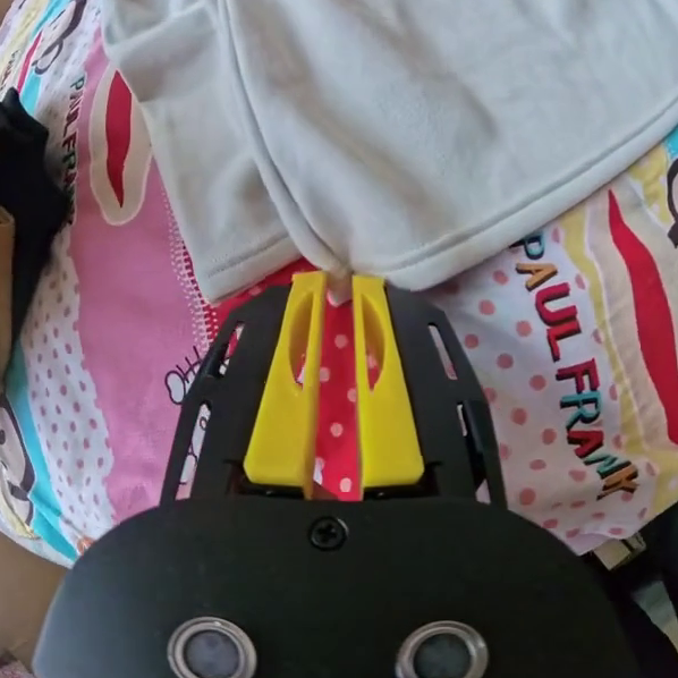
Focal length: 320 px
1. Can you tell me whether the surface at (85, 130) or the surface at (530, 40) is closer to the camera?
I'd say the surface at (530, 40).
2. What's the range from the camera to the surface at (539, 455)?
I'd say 16.6 centimetres.
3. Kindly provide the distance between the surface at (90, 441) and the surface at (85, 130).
The distance is about 30.6 centimetres.
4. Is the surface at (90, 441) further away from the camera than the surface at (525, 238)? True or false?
True
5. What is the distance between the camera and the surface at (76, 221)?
About 22.9 centimetres from the camera.
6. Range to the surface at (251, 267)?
18.8 centimetres or so.
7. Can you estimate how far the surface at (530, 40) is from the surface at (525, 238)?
My estimate is 16.0 centimetres.
